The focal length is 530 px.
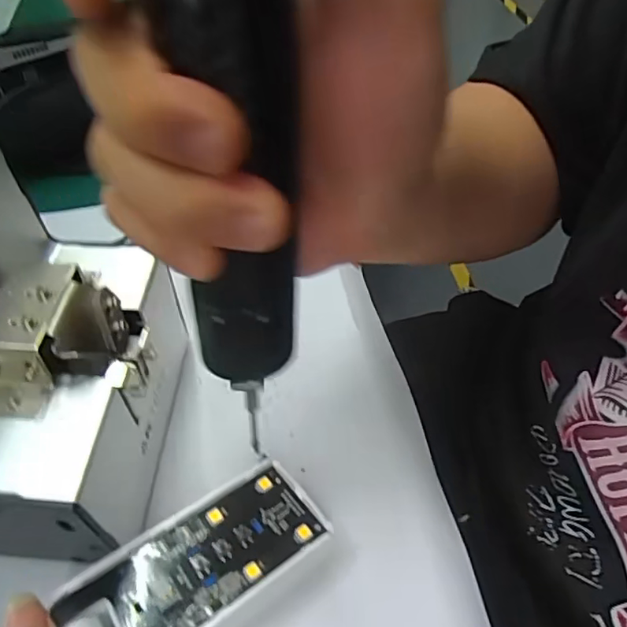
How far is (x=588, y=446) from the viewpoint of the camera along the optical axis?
30.9cm

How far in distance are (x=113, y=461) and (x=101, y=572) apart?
4.1cm

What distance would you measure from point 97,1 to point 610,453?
1.033ft

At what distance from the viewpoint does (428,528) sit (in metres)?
0.261

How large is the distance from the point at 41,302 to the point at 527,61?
279 mm

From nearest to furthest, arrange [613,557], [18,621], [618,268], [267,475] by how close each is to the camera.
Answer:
1. [18,621]
2. [267,475]
3. [618,268]
4. [613,557]

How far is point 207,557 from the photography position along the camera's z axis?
0.692ft

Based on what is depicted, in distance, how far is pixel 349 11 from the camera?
4.64 inches

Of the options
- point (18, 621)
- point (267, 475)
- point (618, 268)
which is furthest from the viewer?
point (618, 268)

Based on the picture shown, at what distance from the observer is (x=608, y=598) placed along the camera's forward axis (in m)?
0.286

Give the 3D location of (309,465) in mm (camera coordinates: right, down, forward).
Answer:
(-3, 75, 267)

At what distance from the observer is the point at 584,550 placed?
0.306 metres

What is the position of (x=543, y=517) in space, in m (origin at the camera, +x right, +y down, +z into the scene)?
(0.134, 0.120, 0.327)

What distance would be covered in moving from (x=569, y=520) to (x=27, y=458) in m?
0.292

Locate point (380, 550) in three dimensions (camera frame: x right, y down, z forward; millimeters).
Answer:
(30, 108, 248)

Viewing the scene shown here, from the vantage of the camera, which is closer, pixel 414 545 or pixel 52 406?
pixel 52 406

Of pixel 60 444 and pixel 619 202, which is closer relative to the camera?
pixel 60 444

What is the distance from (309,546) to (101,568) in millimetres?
81

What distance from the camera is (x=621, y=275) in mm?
263

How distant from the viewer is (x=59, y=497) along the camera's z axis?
17.7 cm

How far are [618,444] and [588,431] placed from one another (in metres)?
0.016

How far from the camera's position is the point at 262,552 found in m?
0.214

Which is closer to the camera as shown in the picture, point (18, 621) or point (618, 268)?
point (18, 621)
